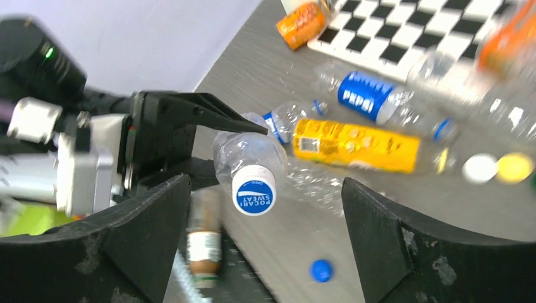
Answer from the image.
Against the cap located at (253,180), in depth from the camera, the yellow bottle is farther.
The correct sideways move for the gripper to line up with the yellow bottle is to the right.
